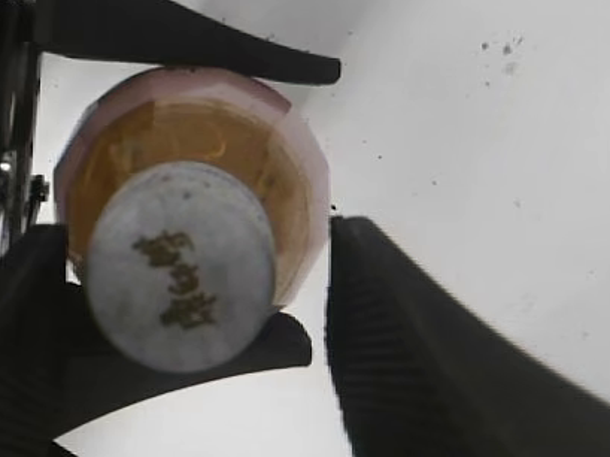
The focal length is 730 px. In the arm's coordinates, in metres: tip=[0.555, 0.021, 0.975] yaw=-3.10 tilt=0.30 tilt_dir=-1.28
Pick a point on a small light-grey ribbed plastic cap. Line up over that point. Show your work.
Small light-grey ribbed plastic cap: pixel (181, 263)
Going straight down, the gripper lands at: (199, 276)
Gap right in the picture ≈ -0.002 m
Gap up in the picture ≈ 0.007 m
Picture right, in the arm's axes = (cos(yaw), sin(yaw)) = (cos(-3.10), sin(-3.10)) = (-0.999, -0.042)
Picture up, in the arm's axes = (-sin(yaw), cos(yaw)) = (0.042, -0.999)
Move = gap right * picture right + gap up * picture up = -0.002 * (-0.999, -0.042) + 0.007 * (0.042, -0.999) = (0.002, -0.007) m
Goal = tip + move = (0.555, 0.021) + (0.002, -0.007) = (0.557, 0.014) m
Length of the move = sqrt(0.002^2 + (-0.007)^2) = 0.007 m
Lined up to begin with (within 0.02 m)? 0.007 < 0.02, so yes
